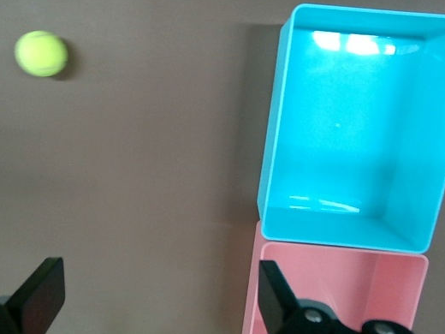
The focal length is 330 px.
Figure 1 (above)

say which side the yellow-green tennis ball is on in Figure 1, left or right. left
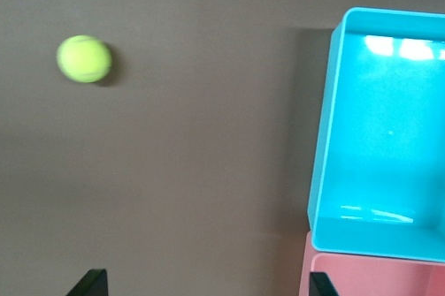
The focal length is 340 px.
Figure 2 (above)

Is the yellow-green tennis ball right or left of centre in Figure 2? left
